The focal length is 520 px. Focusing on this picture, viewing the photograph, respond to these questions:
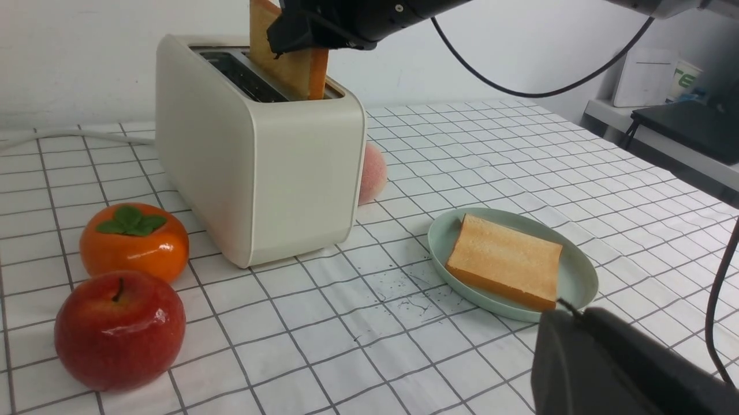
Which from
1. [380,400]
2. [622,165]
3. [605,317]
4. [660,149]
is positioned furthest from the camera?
[660,149]

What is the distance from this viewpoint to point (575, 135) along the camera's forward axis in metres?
1.125

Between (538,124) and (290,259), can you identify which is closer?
(290,259)

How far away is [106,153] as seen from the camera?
65.0 centimetres

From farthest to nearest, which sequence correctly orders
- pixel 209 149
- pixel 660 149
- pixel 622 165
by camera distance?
1. pixel 660 149
2. pixel 622 165
3. pixel 209 149

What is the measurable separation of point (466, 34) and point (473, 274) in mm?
672

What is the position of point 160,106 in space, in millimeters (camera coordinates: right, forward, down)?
(-225, 554, -114)

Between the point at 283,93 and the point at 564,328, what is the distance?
0.412 meters

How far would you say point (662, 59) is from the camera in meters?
1.433

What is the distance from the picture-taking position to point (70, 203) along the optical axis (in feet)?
1.788

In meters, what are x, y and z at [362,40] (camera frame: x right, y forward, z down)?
(-0.008, 0.400, -0.133)

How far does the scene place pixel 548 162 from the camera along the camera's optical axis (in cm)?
94.1

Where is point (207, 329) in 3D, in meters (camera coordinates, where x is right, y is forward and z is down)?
(-0.136, 0.430, 0.095)

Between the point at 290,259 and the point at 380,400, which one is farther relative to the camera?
the point at 290,259

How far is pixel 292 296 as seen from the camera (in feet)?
1.598

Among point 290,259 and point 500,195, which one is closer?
point 290,259

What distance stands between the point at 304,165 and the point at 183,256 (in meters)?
0.135

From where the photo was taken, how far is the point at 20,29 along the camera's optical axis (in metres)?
0.626

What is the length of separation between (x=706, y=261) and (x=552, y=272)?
325 mm

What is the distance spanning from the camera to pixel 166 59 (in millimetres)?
514

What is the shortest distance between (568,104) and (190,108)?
45.59 inches

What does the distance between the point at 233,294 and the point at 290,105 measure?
17.7cm

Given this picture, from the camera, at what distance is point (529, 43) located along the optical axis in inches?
45.92
